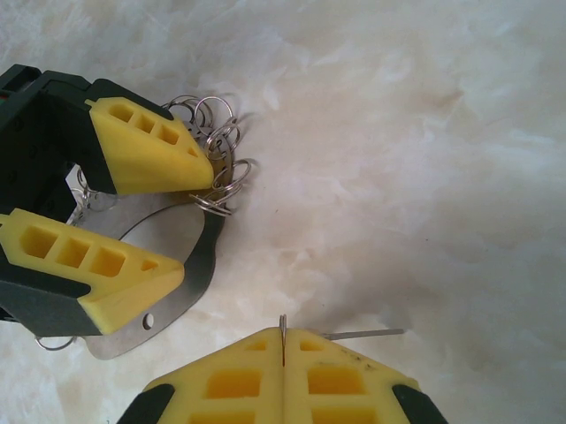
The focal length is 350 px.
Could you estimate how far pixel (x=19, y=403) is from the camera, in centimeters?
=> 23.9
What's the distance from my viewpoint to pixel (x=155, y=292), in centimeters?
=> 13.8
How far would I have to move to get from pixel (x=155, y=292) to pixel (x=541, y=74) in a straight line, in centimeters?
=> 16.4
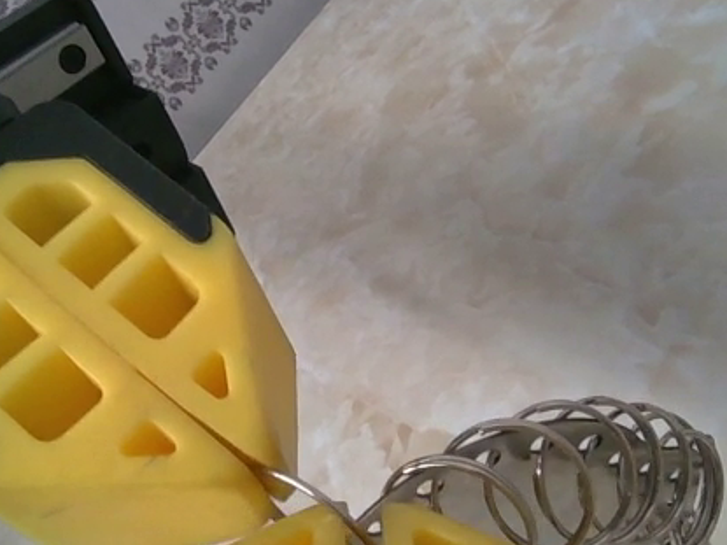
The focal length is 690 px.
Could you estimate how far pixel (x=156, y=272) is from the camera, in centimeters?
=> 10.1
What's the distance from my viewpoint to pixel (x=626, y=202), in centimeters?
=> 30.6
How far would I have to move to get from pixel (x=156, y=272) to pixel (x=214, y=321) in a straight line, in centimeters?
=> 1.3
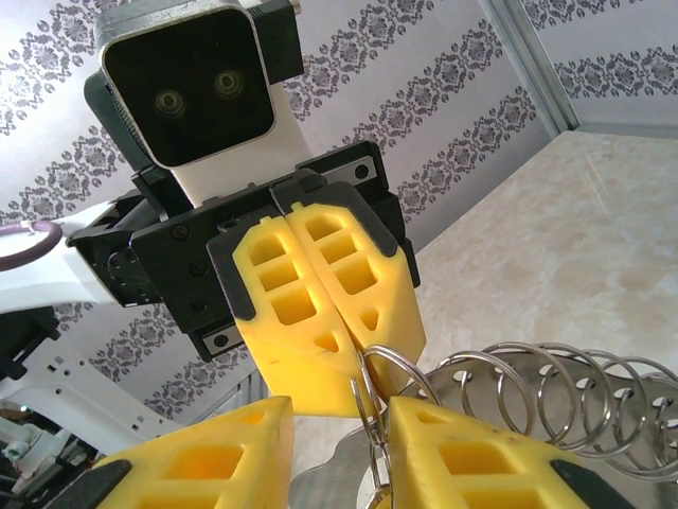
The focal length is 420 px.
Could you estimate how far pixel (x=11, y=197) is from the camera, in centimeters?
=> 64.8
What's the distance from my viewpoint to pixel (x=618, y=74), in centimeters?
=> 60.1
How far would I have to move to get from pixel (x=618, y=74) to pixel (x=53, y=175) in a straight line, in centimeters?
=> 86.9
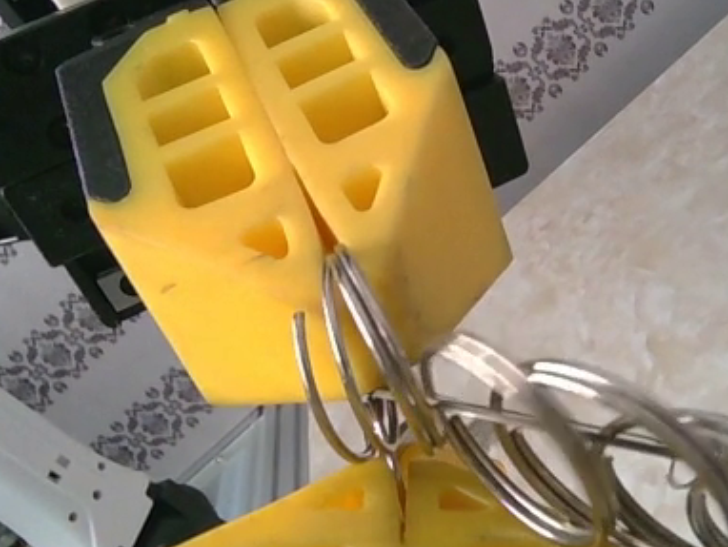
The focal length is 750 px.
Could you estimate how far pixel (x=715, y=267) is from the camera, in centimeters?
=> 47.2
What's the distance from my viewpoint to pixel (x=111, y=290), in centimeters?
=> 16.6
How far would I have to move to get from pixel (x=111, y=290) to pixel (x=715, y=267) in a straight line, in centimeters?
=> 41.5
